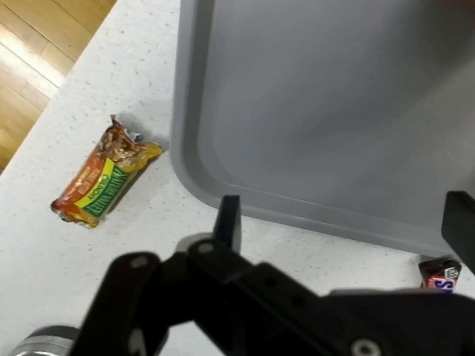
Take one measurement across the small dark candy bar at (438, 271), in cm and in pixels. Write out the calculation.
Actual size ≈ 3.4 cm
Edges: (419, 270), (459, 274)
Size in pixels = √((459 - 419)² + (274 - 270)²) = 40 px
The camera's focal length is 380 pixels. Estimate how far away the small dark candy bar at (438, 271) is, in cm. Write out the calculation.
Distance = focal length · actual size / size in pixels = 380 · 3.4 / 40 = 32.3 cm
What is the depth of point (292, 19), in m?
0.271
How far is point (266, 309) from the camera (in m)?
0.083
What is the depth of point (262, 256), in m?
0.388
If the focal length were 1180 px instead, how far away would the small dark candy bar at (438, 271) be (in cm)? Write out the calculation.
Distance = focal length · actual size / size in pixels = 1180 · 3.4 / 40 = 100.3 cm
